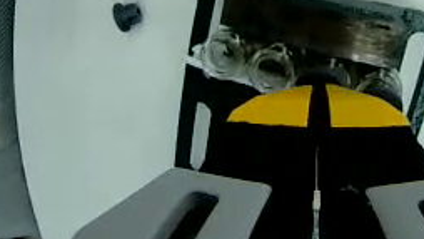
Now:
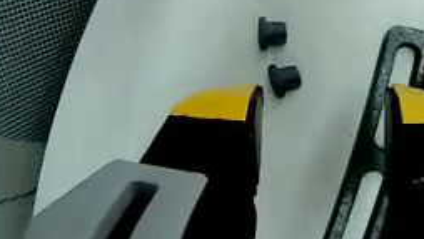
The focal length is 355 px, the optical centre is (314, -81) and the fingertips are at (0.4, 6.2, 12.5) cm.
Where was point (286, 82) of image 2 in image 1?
[128, 18]
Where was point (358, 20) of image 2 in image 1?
out of view
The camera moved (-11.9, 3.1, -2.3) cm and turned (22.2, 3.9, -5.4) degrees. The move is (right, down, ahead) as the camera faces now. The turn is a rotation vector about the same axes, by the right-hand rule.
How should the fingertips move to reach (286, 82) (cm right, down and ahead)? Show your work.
In image 1: (128, 18)
Lens distortion: too large to triangulate
Depth by eye: about 16.5 cm
Right of the camera: about -1.4 cm
Down from the camera: about 8.2 cm
From the fingertips = (right, down, depth) - fingertips = (-1.4, 8.2, 16.5) - (0.4, 6.2, 12.5) = (-1.8, 2.0, 4.0) cm
If I closed now, would that point be between the fingertips? no
